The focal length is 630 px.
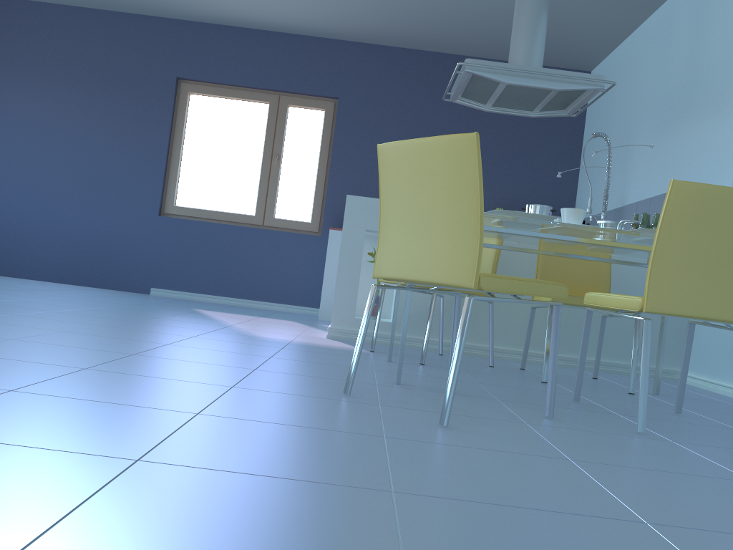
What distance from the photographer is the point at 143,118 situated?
18.8 feet

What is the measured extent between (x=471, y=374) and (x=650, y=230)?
922 millimetres

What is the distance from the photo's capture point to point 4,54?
18.8ft

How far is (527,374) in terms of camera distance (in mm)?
2918

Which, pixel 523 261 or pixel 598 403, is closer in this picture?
pixel 598 403

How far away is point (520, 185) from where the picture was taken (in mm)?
5735

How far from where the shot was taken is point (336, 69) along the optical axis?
18.8ft

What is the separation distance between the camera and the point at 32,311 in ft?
9.64

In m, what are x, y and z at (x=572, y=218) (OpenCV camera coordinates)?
(0.74, -0.20, 2.27)

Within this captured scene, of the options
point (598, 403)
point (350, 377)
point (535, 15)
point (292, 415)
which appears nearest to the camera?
point (292, 415)

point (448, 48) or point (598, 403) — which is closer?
point (598, 403)

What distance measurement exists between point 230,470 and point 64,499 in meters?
0.25

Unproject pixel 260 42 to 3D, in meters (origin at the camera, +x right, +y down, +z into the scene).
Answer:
(-0.95, -2.10, 5.74)

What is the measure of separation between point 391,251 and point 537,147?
14.5 ft

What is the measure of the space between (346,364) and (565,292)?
97cm

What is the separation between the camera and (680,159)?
12.7 feet

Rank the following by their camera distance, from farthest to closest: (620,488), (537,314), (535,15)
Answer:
(535,15), (537,314), (620,488)

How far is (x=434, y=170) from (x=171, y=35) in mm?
4956

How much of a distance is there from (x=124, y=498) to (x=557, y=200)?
5.41 m

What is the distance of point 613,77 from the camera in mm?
5167

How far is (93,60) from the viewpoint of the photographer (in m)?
5.73

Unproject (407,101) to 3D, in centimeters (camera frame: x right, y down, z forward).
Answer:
(37, -157, 574)
